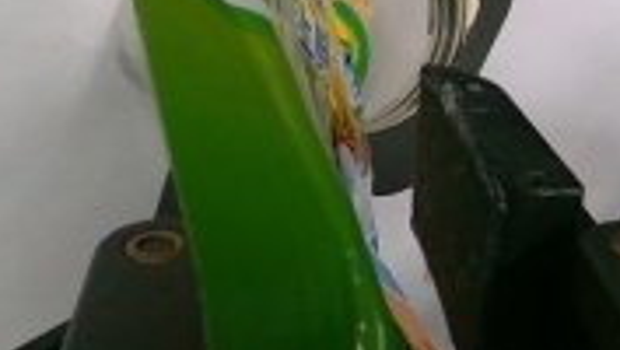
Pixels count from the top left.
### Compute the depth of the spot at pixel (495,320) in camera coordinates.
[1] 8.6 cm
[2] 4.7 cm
1

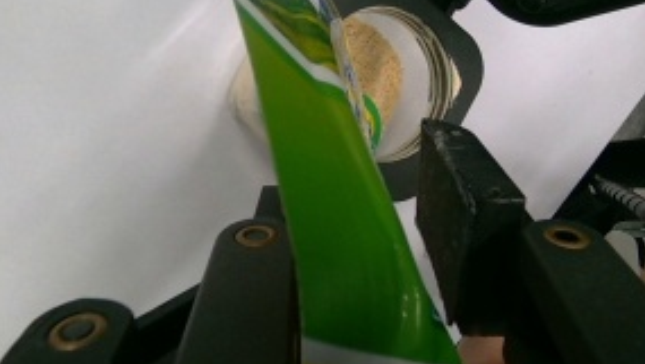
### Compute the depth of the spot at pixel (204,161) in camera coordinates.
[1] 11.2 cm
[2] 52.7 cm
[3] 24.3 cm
3

